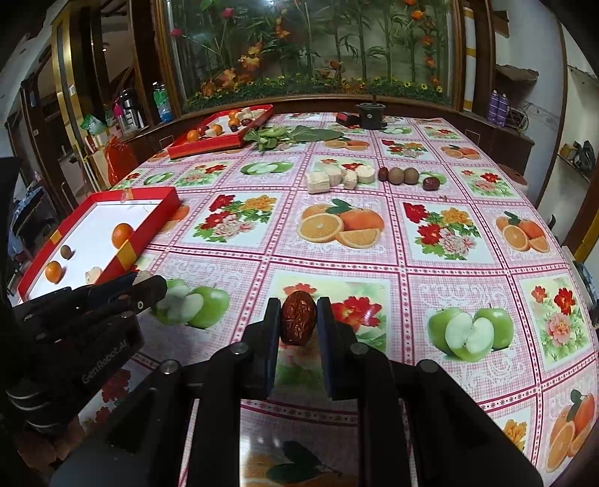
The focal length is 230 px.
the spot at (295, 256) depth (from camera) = 20.7cm.
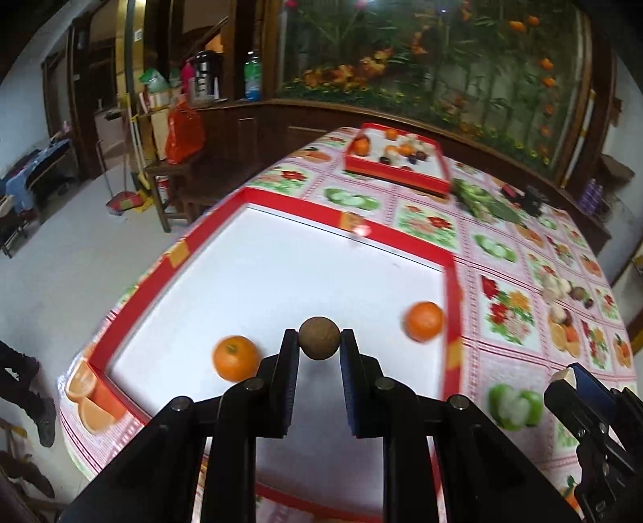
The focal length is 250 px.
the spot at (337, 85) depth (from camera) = 102.9cm.
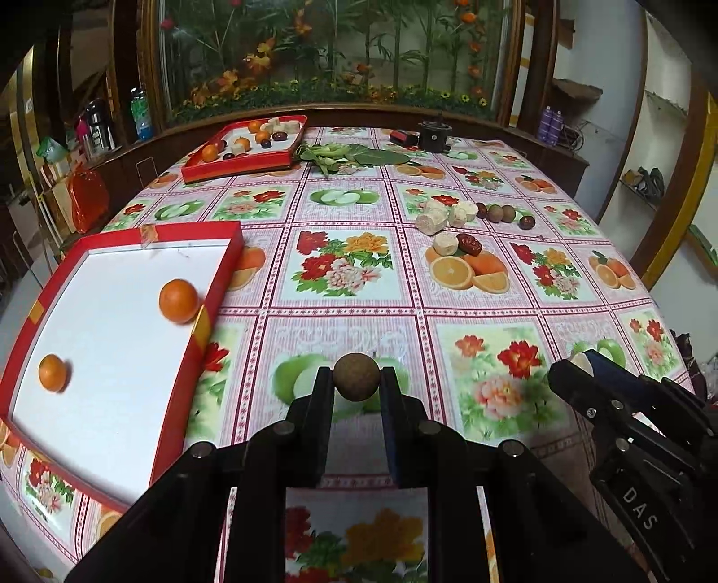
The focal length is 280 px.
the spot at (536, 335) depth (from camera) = 20.1cm.
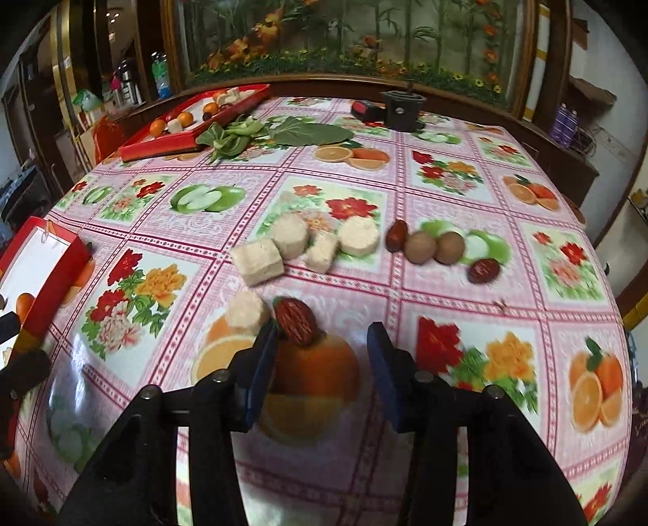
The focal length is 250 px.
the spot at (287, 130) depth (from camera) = 31.0cm.
